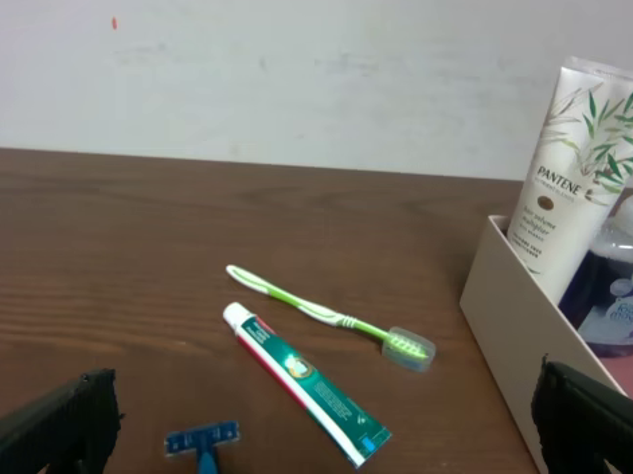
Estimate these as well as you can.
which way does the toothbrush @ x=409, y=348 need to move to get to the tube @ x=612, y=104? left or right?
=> Right
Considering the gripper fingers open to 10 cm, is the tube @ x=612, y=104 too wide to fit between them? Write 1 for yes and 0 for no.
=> 0
